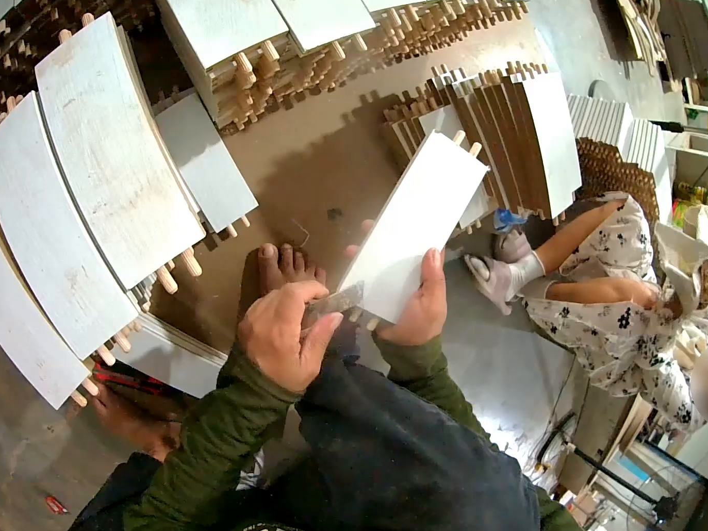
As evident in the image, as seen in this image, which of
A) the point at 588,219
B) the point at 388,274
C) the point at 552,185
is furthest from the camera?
the point at 588,219

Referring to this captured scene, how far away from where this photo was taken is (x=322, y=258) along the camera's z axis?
47.5 cm

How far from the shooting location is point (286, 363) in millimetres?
242

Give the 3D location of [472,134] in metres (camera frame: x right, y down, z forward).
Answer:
(0.167, -0.192, 0.406)

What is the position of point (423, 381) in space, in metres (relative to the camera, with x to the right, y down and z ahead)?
(0.065, 0.109, 0.278)

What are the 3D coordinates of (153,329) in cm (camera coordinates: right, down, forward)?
(-27.3, 8.1, 36.0)

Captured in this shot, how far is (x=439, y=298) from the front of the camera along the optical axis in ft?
0.89

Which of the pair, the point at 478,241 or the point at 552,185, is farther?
the point at 478,241

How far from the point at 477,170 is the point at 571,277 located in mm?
631

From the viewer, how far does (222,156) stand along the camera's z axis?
35.4 centimetres

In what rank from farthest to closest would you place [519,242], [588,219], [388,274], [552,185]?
[519,242], [588,219], [552,185], [388,274]

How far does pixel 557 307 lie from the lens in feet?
2.07

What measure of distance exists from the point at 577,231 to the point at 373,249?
0.62 metres

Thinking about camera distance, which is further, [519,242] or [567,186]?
[519,242]

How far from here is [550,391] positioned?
1270 millimetres

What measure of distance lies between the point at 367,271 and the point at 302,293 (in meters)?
0.07

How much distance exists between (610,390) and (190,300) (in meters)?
1.07

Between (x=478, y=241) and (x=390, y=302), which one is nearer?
(x=390, y=302)

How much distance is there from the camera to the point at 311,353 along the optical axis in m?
0.26

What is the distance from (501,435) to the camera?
45.62 inches

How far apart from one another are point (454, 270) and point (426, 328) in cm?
53.3

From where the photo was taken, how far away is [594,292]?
1.877 feet

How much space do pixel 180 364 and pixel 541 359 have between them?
4.298 feet
